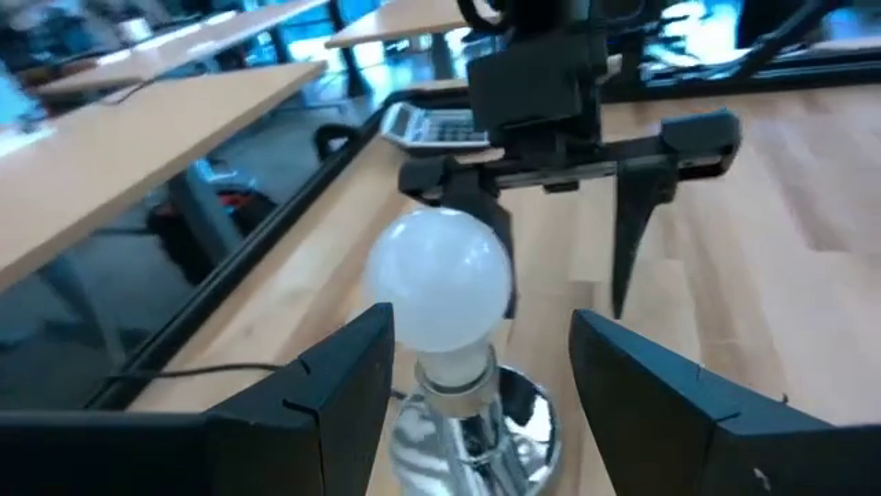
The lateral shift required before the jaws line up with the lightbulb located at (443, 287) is 1 cm to the left.
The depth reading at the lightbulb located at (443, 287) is 14 cm.
